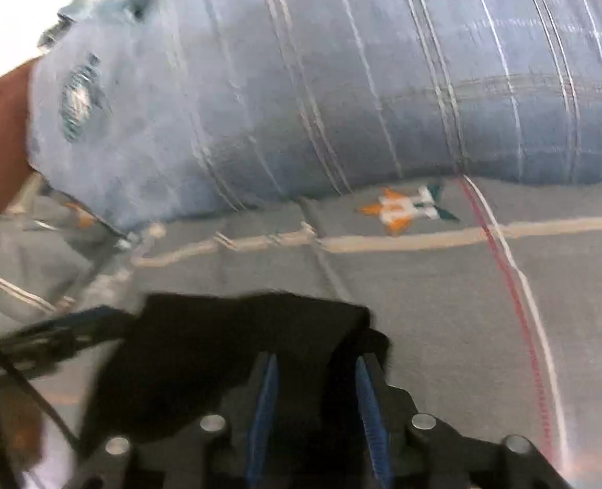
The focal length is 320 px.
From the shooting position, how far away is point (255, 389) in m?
0.09

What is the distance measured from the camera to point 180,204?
46.6cm

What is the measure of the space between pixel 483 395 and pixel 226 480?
159mm

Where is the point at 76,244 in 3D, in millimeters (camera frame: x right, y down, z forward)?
(-410, -11, 484)

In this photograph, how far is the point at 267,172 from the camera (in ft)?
1.36

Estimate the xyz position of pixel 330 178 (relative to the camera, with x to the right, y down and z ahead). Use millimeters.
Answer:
(37, -84, 402)

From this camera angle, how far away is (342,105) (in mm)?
347

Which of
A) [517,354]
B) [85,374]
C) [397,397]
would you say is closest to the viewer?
[397,397]

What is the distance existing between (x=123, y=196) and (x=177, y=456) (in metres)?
0.53

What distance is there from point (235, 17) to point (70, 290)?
48.5 centimetres

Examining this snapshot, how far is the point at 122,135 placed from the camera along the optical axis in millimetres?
442

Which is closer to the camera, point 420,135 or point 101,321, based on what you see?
point 101,321

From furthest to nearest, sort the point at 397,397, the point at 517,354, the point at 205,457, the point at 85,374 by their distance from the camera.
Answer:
the point at 85,374 → the point at 517,354 → the point at 397,397 → the point at 205,457

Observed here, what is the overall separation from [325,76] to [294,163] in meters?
0.12

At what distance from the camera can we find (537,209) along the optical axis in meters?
0.26

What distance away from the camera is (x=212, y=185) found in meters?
0.44

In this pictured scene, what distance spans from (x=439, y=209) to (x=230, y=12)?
0.35 m

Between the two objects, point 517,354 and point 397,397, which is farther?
point 517,354

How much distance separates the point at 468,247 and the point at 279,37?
0.32m

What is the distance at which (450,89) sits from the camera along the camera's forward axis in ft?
0.99

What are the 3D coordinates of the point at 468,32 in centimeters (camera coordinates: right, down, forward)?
(18.0, -24.4, 26.6)

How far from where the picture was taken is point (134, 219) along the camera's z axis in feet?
1.66

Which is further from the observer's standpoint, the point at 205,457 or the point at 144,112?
the point at 144,112
